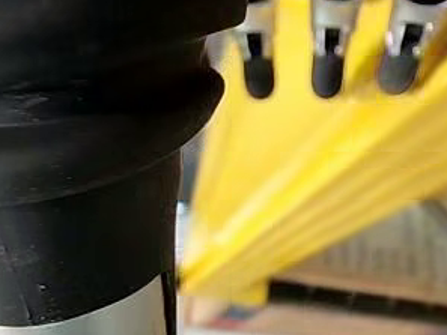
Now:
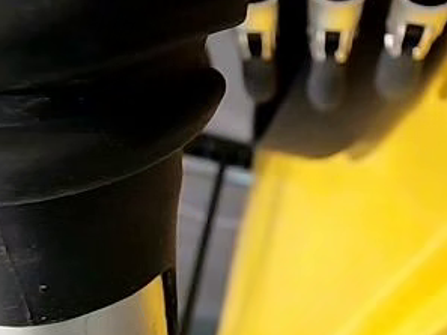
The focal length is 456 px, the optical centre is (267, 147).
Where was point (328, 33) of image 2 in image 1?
on the gripper
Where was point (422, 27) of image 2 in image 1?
on the gripper
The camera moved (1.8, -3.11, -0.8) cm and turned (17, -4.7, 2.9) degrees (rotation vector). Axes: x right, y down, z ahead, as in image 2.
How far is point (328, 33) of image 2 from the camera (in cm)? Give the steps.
Same point in image 1: it moves with the camera, so can't triangulate
Depth by eye ≈ 14.5 cm
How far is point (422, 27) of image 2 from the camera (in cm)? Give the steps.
Same point in image 1: it moves with the camera, so can't triangulate
Depth by eye ≈ 12.9 cm
